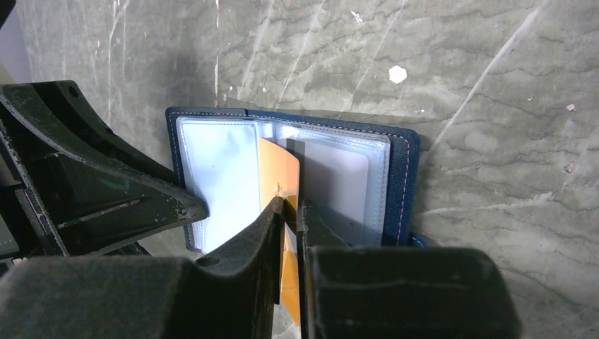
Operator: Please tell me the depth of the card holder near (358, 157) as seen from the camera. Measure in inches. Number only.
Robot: 5
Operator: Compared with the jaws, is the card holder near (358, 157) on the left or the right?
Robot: right
